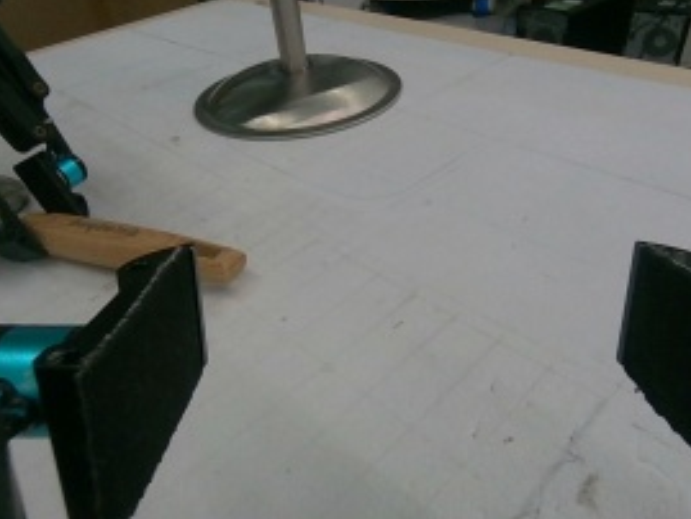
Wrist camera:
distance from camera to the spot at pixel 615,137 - 31.0 cm
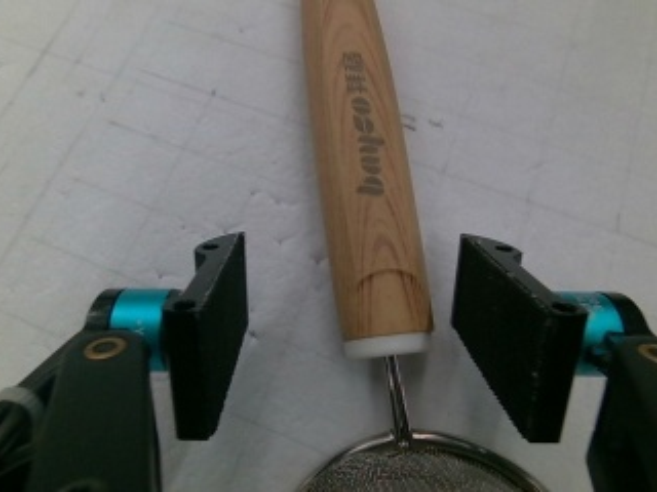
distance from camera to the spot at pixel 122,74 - 13.4 cm
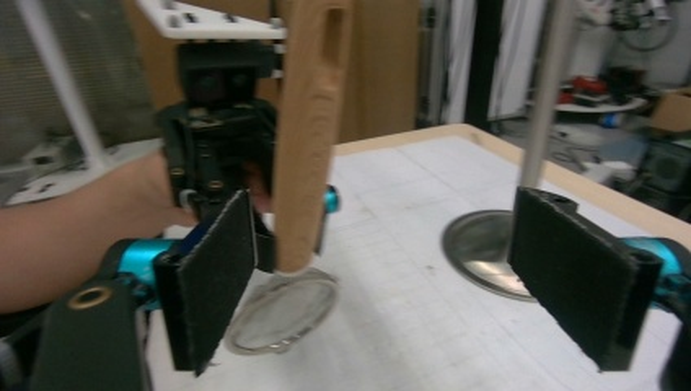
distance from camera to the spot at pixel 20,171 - 206.4 cm
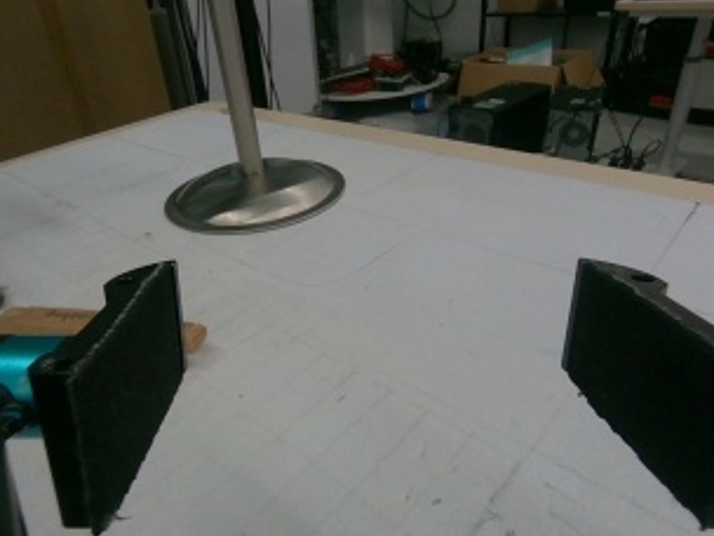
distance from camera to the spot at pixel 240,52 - 36.3 cm
